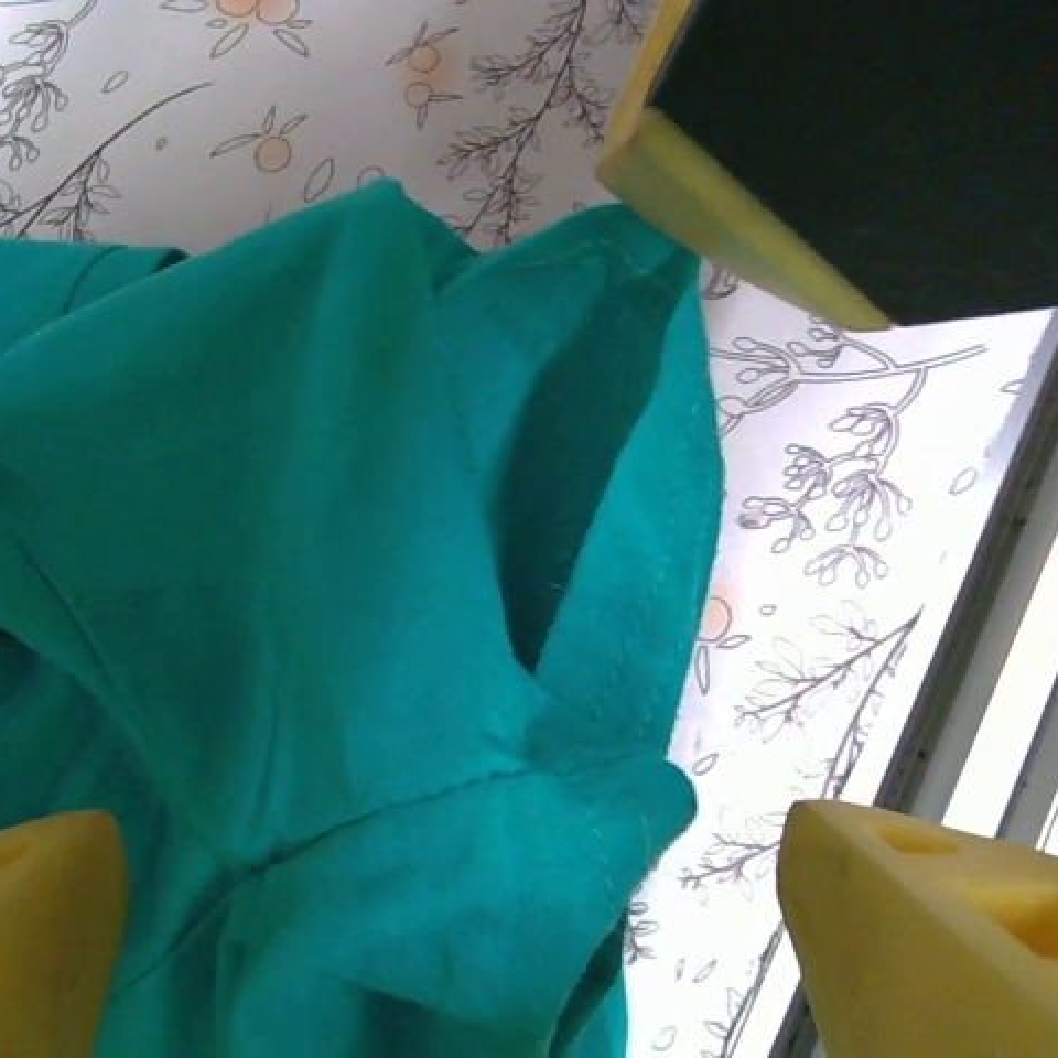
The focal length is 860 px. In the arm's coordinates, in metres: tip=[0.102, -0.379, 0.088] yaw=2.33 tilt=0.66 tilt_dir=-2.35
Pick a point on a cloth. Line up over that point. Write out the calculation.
Cloth: at (287, 549)
Going straight down, the gripper lands at: (453, 832)
Offset right in the picture ≈ -0.021 m
Offset up in the picture ≈ 0.036 m
Picture right, in the arm's axes = (cos(yaw), sin(yaw)) = (cos(2.33), sin(2.33)) = (-0.688, 0.725)
Picture up, in the arm's axes = (-sin(yaw), cos(yaw)) = (-0.725, -0.688)
Move = offset right * picture right + offset up * picture up = -0.021 * (-0.688, 0.725) + 0.036 * (-0.725, -0.688) = (-0.012, -0.040) m
New position = tip + move = (0.102, -0.379) + (-0.012, -0.040) = (0.090, -0.419) m
Distance to move = sqrt((-0.012)^2 + (-0.040)^2) = 0.042 m
Already lined up (within 0.02 m)? 0.042 >= 0.02, so no
